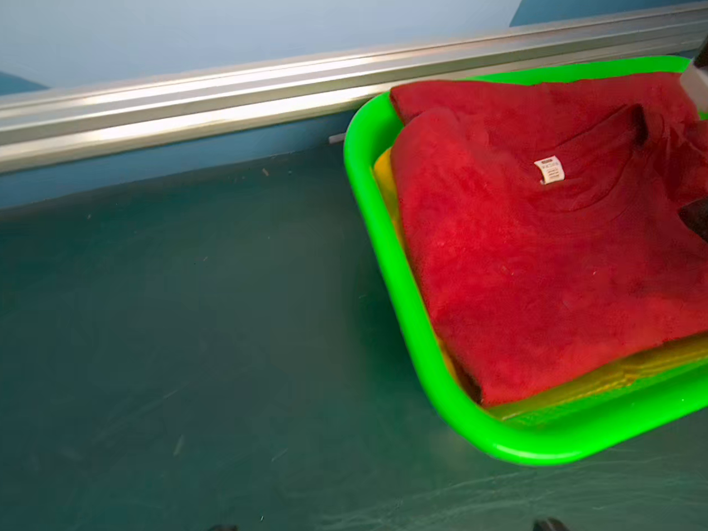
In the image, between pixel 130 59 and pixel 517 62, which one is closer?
pixel 130 59

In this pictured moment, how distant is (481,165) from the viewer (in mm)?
261

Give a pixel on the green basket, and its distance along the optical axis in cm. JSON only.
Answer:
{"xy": [554, 448], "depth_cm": 17.3}

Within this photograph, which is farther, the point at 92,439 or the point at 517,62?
the point at 517,62

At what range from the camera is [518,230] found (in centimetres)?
26.9

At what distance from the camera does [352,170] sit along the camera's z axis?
9.96 inches

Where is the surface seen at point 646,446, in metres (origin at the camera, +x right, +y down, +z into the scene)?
(0.223, 0.129, 0.255)

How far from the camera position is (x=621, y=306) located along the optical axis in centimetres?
24.1

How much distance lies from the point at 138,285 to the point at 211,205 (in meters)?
0.087

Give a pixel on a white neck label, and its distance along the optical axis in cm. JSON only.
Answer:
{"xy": [550, 170], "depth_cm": 30.0}

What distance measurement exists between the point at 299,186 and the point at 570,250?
0.792ft

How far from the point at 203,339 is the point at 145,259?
87 millimetres

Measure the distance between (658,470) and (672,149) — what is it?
0.833 ft

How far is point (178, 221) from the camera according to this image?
343mm

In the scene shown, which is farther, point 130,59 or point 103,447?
point 130,59

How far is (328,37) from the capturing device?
0.348m

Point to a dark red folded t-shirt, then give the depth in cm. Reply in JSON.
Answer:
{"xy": [526, 266], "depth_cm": 26.0}

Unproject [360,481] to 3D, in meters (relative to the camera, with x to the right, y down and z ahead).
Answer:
(0.005, 0.138, 0.244)

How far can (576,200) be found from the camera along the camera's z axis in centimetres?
29.5

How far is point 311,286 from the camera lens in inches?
12.37
